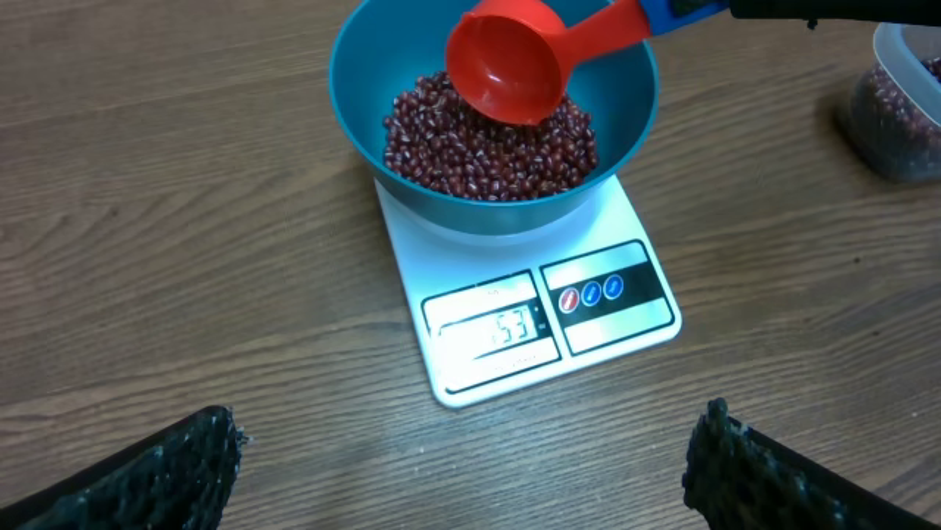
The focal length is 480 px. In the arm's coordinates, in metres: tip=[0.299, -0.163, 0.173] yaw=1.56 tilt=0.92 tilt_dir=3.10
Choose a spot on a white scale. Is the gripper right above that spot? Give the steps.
White scale: pixel (544, 301)
Where the gripper would land: (454, 477)
Error right in the picture: about 0.050 m
Error up in the picture: about 0.095 m
Picture right, in the arm's axes = (cos(yaw), sin(yaw)) = (cos(1.56), sin(1.56)) = (0.011, 1.000)
Picture up, in the arm's axes = (-sin(yaw), cos(yaw)) = (-1.000, 0.011)
Move = error right * picture right + error up * picture up = 0.050 * (0.011, 1.000) + 0.095 * (-1.000, 0.011) = (-0.094, 0.051) m
New position = tip + move = (0.299, -0.163) + (-0.094, 0.051) = (0.205, -0.112) m
Distance to move = sqrt((-0.094)^2 + 0.051^2) = 0.107 m
Lined up (within 0.02 m)? 0.107 >= 0.02, so no
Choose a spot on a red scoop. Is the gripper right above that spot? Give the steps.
Red scoop: pixel (518, 52)
Where the gripper would land: (454, 477)
Error right in the picture: about 0.025 m
Error up in the picture: about 0.192 m
Picture right, in the arm's axes = (cos(yaw), sin(yaw)) = (cos(1.56), sin(1.56)) = (0.011, 1.000)
Picture up, in the arm's axes = (-sin(yaw), cos(yaw)) = (-1.000, 0.011)
Move = error right * picture right + error up * picture up = 0.025 * (0.011, 1.000) + 0.192 * (-1.000, 0.011) = (-0.192, 0.027) m
New position = tip + move = (0.299, -0.163) + (-0.192, 0.027) = (0.107, -0.136) m
Distance to move = sqrt((-0.192)^2 + 0.027^2) = 0.194 m
Lined up (within 0.02 m)? 0.194 >= 0.02, so no
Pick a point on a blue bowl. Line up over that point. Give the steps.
Blue bowl: pixel (397, 30)
Where the gripper would land: (454, 477)
Error right in the picture: about -0.042 m
Error up in the picture: about 0.238 m
Picture right, in the arm's axes = (cos(yaw), sin(yaw)) = (cos(1.56), sin(1.56)) = (0.011, 1.000)
Picture up, in the arm's axes = (-sin(yaw), cos(yaw)) = (-1.000, 0.011)
Move = error right * picture right + error up * picture up = -0.042 * (0.011, 1.000) + 0.238 * (-1.000, 0.011) = (-0.238, -0.039) m
New position = tip + move = (0.299, -0.163) + (-0.238, -0.039) = (0.061, -0.202) m
Distance to move = sqrt((-0.238)^2 + (-0.039)^2) = 0.241 m
Lined up before the move (within 0.02 m)? 0.241 >= 0.02, so no
